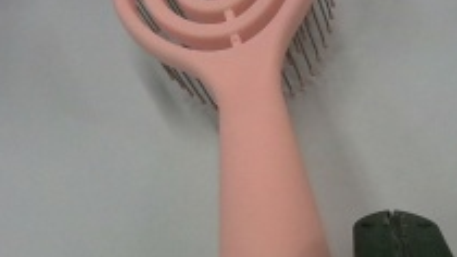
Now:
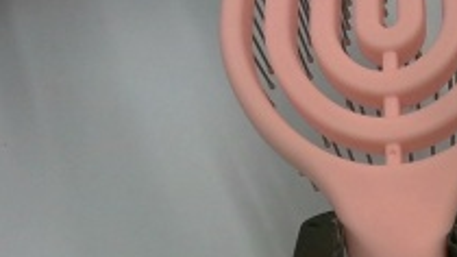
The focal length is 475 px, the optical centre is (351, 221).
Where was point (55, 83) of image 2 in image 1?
out of view
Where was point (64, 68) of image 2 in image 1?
out of view
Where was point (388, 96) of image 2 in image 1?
moved
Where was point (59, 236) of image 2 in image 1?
out of view
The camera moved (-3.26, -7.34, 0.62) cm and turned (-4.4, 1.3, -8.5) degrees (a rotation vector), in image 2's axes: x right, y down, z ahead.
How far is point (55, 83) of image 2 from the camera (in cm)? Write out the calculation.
Match in image 1: out of view, so can't triangulate
Depth by eye: about 19.4 cm
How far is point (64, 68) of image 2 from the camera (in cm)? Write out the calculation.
Match in image 1: out of view, so can't triangulate
Depth by eye: about 19.8 cm
